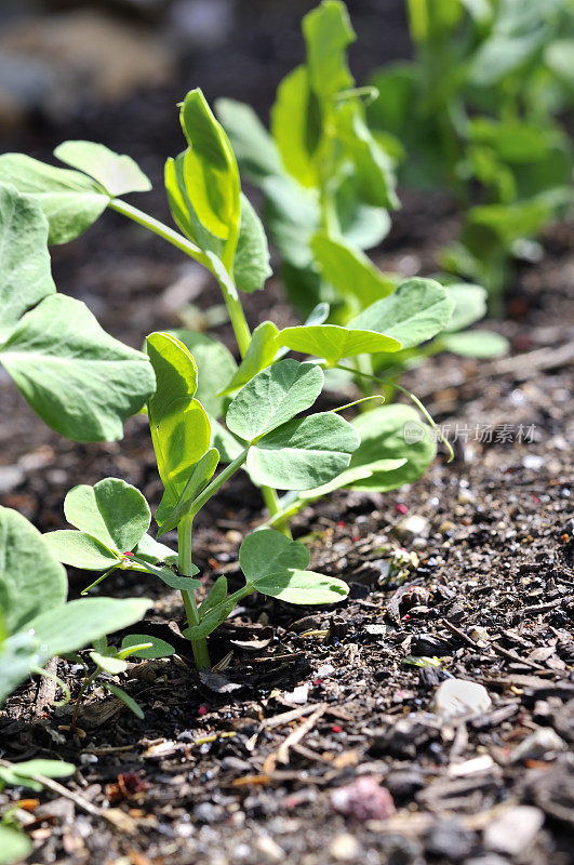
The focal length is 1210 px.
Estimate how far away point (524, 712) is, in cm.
30.3
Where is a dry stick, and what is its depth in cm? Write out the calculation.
Pixel: (494, 649)
Endpoints: (442, 623), (559, 674)
Size in pixels = sqrt((559 - 442)^2 + (674 - 623)^2) = 128 px
True size ≈ 3.4 cm
Distance from the camera = focal length * true size / size in pixels = 1210 * 3.4 / 128 = 32.1 cm
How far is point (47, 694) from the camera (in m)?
0.336
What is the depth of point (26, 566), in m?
0.293
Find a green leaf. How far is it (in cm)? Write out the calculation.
Pixel: (210, 168)
Endpoints: (192, 90), (225, 239)
Size in pixels = sqrt((225 - 192)^2 + (239 - 90)^2) = 153 px
True size ≈ 4.3 cm
Distance from the camera = focal length * true size / size in pixels = 1210 * 4.3 / 153 = 34.0 cm
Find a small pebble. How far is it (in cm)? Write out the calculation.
Pixel: (363, 800)
Endpoints: (331, 796), (394, 803)
Size in pixels = sqrt((394 - 331)^2 + (803 - 796)^2) = 63 px
True size ≈ 1.5 cm
Distance from the camera = focal length * true size / size in pixels = 1210 * 1.5 / 63 = 28.8 cm
